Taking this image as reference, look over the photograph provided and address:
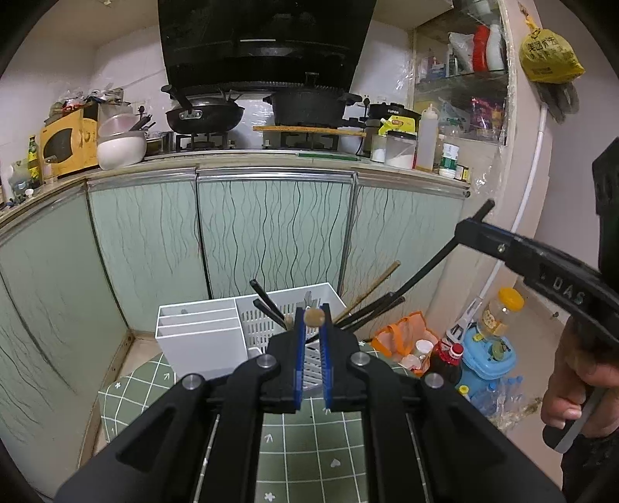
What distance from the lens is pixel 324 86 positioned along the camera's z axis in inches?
36.05

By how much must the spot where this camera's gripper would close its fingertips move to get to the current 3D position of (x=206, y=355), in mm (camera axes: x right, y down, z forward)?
(-123, 82, 117)

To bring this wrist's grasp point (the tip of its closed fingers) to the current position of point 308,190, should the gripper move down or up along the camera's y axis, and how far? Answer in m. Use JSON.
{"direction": "up", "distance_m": 0.222}

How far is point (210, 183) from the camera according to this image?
603 mm

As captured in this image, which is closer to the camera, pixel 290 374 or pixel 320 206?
pixel 290 374

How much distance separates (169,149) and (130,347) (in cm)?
94.2

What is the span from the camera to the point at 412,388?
0.068 meters

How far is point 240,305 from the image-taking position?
303mm

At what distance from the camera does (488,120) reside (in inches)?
23.16

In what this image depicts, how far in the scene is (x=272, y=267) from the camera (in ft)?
2.477

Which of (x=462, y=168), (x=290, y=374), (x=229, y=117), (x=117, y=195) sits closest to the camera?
(x=290, y=374)

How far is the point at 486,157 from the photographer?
577 millimetres

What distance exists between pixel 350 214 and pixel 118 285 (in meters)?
0.900

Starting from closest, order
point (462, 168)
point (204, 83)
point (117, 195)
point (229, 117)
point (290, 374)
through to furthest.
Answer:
point (290, 374) < point (117, 195) < point (462, 168) < point (229, 117) < point (204, 83)

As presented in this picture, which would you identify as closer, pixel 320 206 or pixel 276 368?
pixel 276 368

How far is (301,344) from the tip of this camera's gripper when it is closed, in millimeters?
39

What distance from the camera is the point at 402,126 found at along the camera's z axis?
810 millimetres

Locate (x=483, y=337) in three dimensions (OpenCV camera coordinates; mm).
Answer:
(683, 315, 717)

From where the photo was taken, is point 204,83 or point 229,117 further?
point 204,83

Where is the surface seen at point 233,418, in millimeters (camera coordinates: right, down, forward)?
(-20, 43, 51)

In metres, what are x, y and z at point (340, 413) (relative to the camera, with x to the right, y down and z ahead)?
(0.051, 0.258, 0.332)

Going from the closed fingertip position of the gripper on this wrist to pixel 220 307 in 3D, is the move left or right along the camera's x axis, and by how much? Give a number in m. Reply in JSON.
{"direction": "left", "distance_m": 0.113}

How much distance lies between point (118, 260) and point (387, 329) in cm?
99.1

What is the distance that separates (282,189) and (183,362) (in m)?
0.516

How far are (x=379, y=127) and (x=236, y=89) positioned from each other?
0.703 metres

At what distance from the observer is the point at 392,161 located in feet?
2.255

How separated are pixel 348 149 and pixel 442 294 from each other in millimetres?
820
